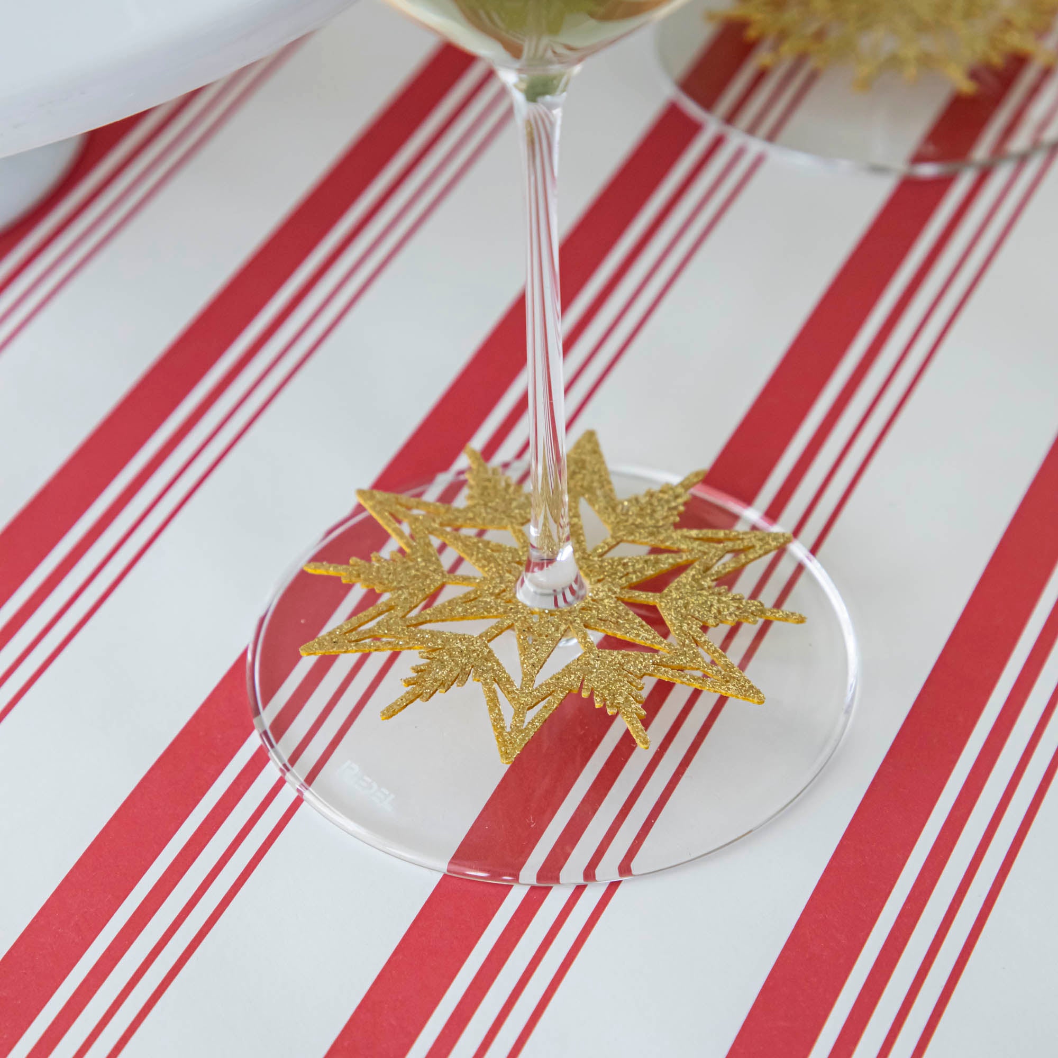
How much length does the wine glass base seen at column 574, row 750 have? 89mm.
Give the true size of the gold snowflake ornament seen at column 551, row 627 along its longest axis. 78mm.
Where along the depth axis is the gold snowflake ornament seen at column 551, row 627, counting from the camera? 306mm.
